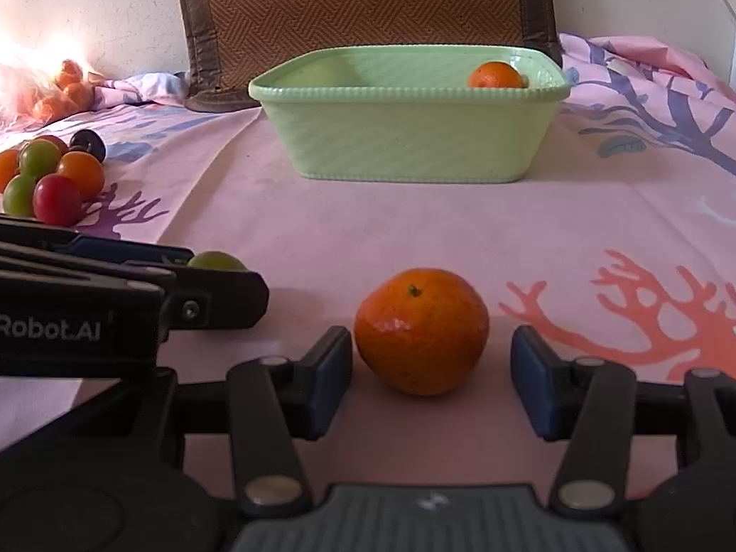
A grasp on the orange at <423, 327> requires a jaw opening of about 3.3 cm.
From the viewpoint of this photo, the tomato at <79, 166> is 25.8 cm away.
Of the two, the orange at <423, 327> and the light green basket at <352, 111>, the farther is the light green basket.
